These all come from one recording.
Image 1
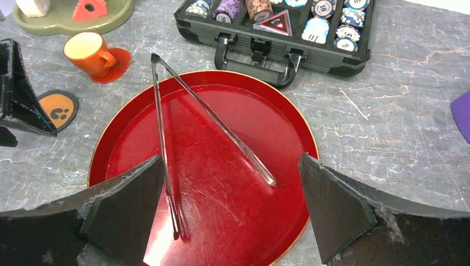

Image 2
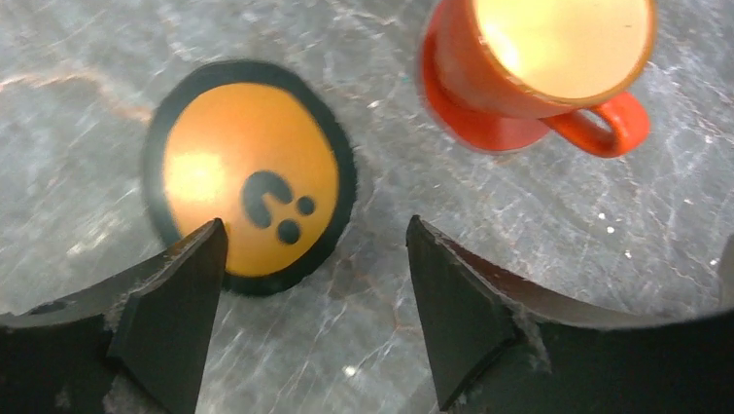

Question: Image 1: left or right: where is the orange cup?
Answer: Left.

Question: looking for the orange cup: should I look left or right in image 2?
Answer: Right.

